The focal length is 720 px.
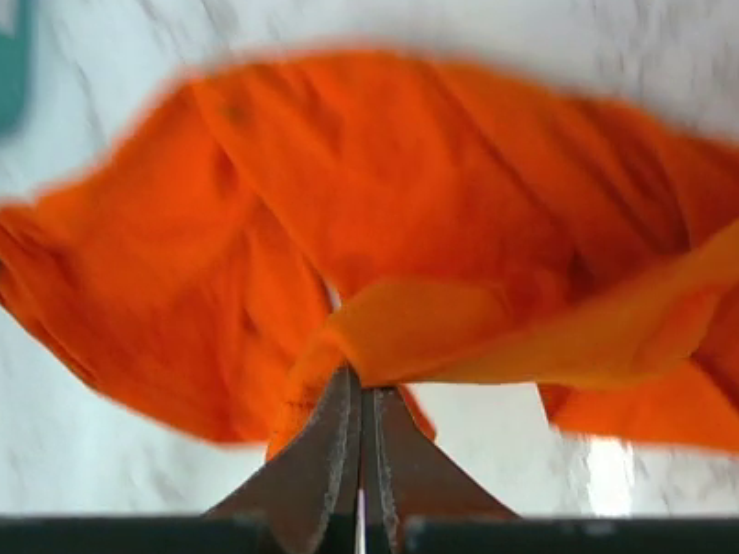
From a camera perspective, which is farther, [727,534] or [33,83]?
[33,83]

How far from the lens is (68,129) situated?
0.59 meters

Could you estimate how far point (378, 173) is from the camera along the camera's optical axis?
36.0cm

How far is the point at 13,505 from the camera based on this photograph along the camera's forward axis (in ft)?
2.23

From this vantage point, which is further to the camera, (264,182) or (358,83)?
(264,182)

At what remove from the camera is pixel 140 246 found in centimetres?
40.2

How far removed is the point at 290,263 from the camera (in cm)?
41.5

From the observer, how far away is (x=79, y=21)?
571 millimetres

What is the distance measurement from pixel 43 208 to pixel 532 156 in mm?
254

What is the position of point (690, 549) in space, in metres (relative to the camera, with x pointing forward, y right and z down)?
(0.032, 0.015, 0.012)

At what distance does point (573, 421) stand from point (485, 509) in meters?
0.25

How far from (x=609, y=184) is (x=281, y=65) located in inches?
6.72

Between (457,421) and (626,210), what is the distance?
0.14m

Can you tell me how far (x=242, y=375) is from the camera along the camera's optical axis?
45.2 cm

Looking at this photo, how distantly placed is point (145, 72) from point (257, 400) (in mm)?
256

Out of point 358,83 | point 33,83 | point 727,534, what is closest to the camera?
point 727,534

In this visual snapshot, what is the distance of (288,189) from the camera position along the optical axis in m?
0.38

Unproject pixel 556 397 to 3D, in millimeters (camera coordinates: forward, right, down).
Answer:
(323, 85, 54)

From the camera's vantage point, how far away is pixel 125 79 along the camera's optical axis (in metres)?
0.54

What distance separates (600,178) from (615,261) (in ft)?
0.12

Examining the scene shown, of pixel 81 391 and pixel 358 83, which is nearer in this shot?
pixel 358 83

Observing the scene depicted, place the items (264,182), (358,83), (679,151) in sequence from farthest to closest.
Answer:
(264,182) > (358,83) > (679,151)

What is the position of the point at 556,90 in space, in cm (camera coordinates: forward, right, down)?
(31.8, 8.3, -8.3)
